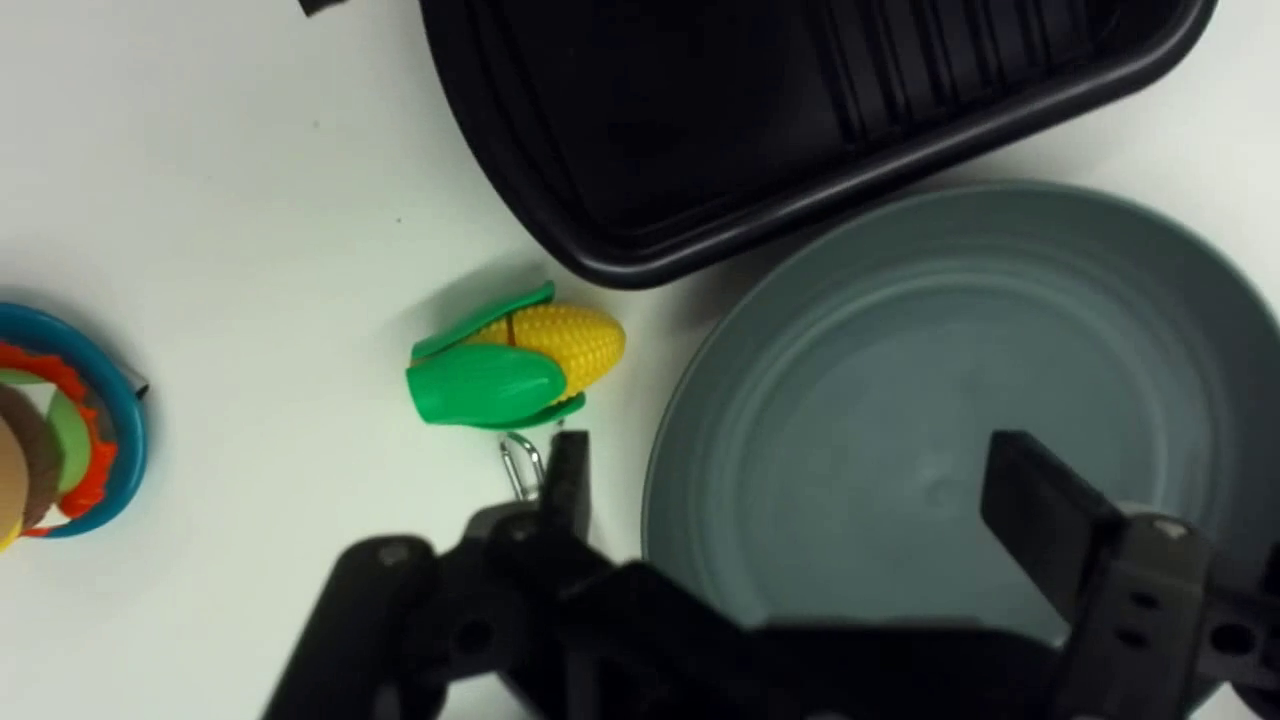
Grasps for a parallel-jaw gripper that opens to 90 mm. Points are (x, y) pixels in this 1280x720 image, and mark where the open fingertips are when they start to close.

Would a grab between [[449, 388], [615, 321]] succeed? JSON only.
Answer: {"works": false, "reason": "too_narrow"}

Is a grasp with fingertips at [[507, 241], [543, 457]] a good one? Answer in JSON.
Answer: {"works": true}

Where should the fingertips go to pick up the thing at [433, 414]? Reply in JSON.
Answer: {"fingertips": [[490, 273], [563, 436]]}

